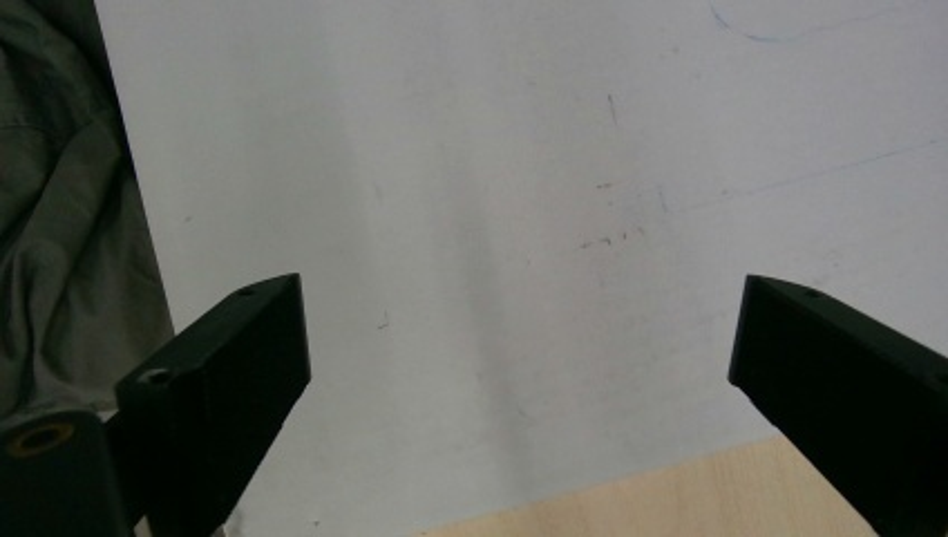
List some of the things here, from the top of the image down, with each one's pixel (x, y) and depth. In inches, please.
- white paper sheet: [522, 236], 9.5 in
- dark green cloth: [83, 303], 12.4 in

